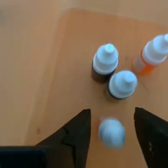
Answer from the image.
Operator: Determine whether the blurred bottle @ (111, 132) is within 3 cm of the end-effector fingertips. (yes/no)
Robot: yes
